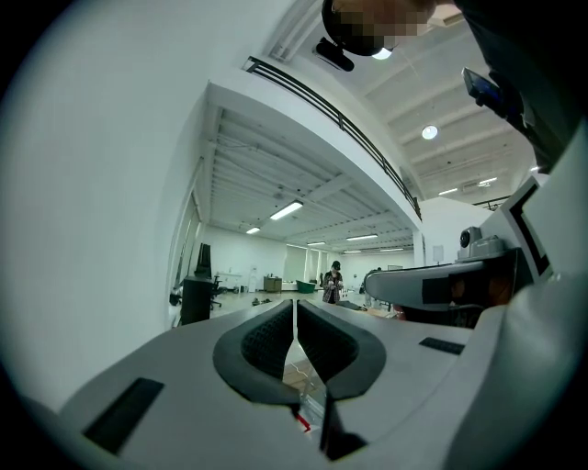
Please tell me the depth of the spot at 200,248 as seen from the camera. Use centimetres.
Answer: 426.0 centimetres
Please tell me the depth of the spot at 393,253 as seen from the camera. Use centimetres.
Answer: 533.4 centimetres
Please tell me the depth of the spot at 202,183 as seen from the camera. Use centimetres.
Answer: 219.7 centimetres
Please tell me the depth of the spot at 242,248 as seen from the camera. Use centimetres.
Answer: 526.9 centimetres
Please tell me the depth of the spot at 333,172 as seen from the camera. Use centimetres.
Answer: 201.0 centimetres
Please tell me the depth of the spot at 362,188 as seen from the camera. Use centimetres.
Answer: 230.3 centimetres
